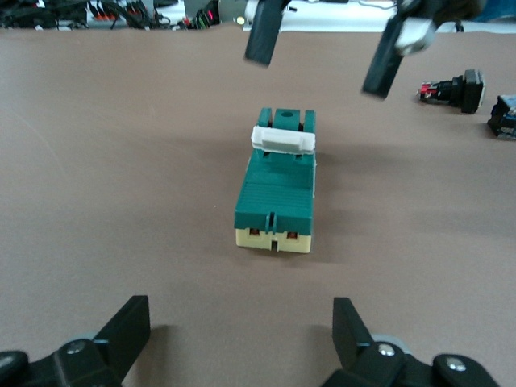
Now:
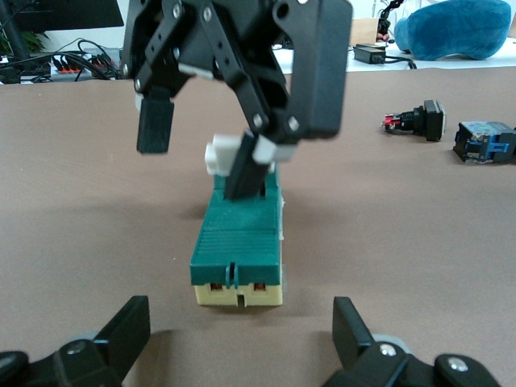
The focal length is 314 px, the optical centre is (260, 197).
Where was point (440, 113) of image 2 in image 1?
[480, 84]
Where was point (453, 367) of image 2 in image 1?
on the gripper
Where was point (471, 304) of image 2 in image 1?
[479, 266]
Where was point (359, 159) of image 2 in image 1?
[390, 127]
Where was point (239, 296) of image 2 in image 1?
[273, 242]
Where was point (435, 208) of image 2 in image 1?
[460, 179]
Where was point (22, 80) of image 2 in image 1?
[59, 25]
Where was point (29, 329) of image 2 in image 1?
[99, 253]
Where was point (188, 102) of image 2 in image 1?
[223, 58]
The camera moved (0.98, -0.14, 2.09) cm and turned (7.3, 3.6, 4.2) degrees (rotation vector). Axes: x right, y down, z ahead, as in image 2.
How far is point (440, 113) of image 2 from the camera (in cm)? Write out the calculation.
Same point in image 1: (480, 84)
Lens distortion: small
With the camera's turn undone = (480, 84) rotated by (-7.3, -3.6, -4.2) degrees = (438, 117)
Shift in y = 117 − 113 = 4 px, too small to triangulate
Depth ≈ 32.4 cm
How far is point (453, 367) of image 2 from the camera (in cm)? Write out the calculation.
Same point in image 1: it moves with the camera, so can't triangulate
Depth ≈ 9.4 cm
